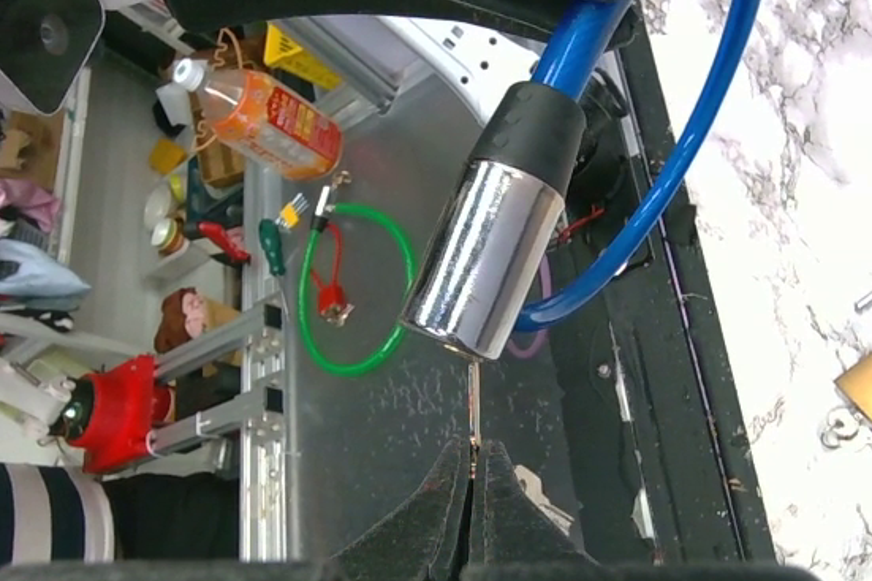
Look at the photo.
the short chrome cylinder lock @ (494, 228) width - 22 mm
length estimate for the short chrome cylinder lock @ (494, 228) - 59 mm
